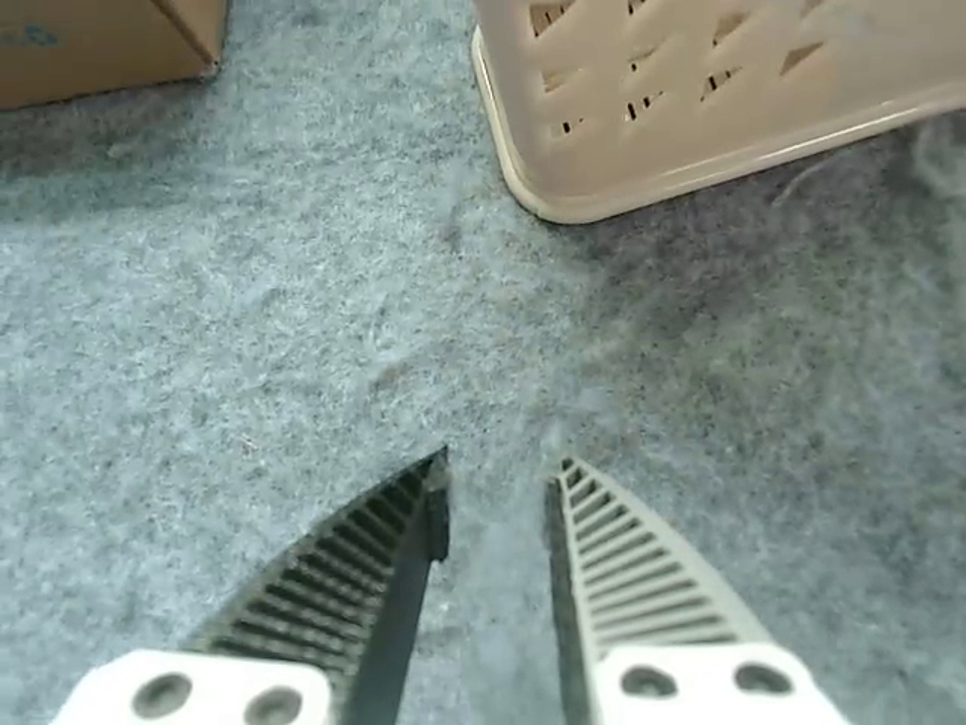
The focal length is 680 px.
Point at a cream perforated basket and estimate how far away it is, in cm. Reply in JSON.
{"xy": [625, 104], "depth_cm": 13.3}
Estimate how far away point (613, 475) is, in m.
0.150
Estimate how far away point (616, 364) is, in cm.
15.6
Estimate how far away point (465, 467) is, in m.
0.157
